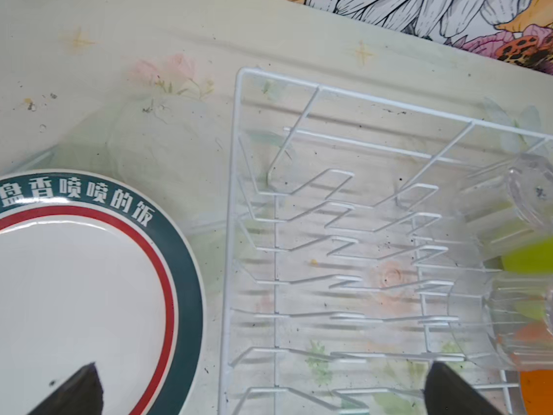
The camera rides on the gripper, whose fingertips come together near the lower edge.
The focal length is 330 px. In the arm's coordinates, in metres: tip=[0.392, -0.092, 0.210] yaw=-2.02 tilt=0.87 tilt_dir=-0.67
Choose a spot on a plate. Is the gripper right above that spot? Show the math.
Plate: pixel (43, 276)
Spot straight below the gripper: (205, 358)
Gap right in the image ~ -0.116 m
Gap up in the image ~ 0.052 m
Image right, in the arm's axes = (cos(yaw), sin(yaw)) = (cos(-2.02), sin(-2.02)) = (-0.434, -0.901)
Image up, in the arm's axes = (-sin(yaw), cos(yaw)) = (0.901, -0.434)
Move = gap right * image right + gap up * image up = -0.116 * (-0.434, -0.901) + 0.052 * (0.901, -0.434) = (0.097, 0.082) m
New position = tip + move = (0.392, -0.092) + (0.097, 0.082) = (0.489, -0.010) m
Distance to move = sqrt(0.097**2 + 0.082**2) = 0.127 m
Lined up (within 0.02 m)? 0.127 >= 0.02, so no
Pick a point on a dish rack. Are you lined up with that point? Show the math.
Dish rack: pixel (344, 252)
Spot straight below the gripper: (205, 358)
Gap right in the image ~ 0.138 m
Gap up in the image ~ 0.087 m
Image right, in the arm's axes = (cos(yaw), sin(yaw)) = (cos(-2.02), sin(-2.02)) = (-0.434, -0.901)
Image up, in the arm's axes = (-sin(yaw), cos(yaw)) = (0.901, -0.434)
Move = gap right * image right + gap up * image up = 0.138 * (-0.434, -0.901) + 0.087 * (0.901, -0.434) = (0.018, -0.162) m
New position = tip + move = (0.392, -0.092) + (0.018, -0.162) = (0.410, -0.254) m
Distance to move = sqrt(0.018**2 + (-0.162)**2) = 0.163 m
Lined up (within 0.02 m)? 0.163 >= 0.02, so no
